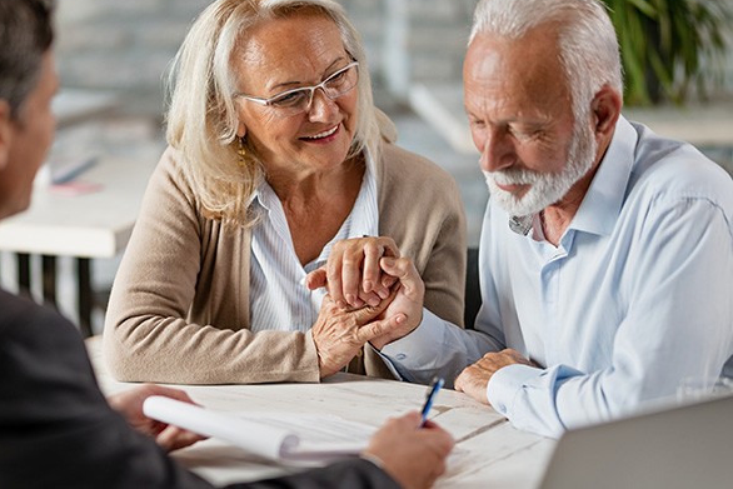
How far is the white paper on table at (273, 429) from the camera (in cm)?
163.3
